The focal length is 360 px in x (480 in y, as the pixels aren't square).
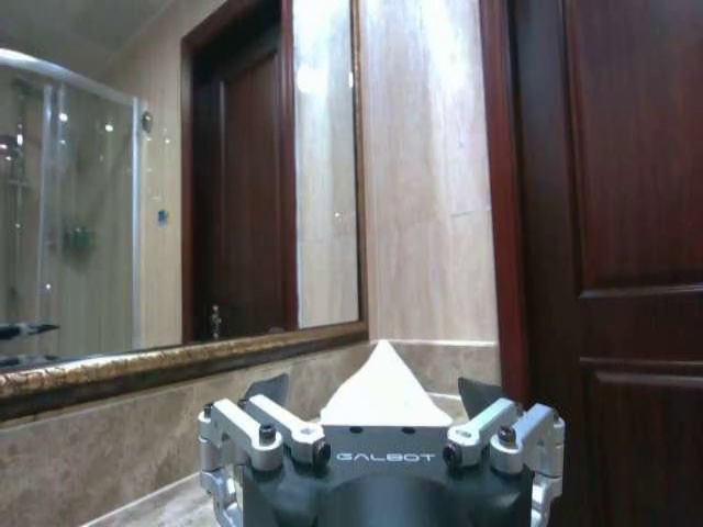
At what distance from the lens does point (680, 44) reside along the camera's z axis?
863mm

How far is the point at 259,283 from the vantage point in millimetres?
1566

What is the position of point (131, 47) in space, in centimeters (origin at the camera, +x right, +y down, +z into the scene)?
(-140.0, -99.7, 214.6)

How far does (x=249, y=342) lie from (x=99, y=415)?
255mm

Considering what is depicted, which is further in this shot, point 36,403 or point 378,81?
point 378,81

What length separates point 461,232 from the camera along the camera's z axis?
40.55 inches

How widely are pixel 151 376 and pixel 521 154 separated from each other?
973mm

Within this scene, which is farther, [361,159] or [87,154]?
[87,154]

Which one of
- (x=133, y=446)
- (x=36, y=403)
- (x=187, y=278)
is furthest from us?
(x=187, y=278)

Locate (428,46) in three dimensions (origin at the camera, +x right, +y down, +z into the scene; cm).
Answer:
(21.5, -51.6, 111.5)

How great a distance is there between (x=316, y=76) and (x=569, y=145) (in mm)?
871

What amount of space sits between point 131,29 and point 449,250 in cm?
213.5

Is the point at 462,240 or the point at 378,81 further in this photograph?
the point at 378,81

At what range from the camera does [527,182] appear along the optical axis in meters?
1.022

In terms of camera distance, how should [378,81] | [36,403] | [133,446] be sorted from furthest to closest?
1. [378,81]
2. [133,446]
3. [36,403]

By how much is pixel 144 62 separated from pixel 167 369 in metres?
2.033

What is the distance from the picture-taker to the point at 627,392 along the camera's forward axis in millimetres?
886

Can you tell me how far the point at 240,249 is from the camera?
1651 millimetres

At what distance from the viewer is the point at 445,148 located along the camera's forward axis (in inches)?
42.18

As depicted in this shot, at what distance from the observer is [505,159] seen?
0.950 meters

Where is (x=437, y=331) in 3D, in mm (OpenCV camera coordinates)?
(228, 144, 1048)

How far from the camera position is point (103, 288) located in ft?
6.096

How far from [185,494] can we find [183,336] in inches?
49.95
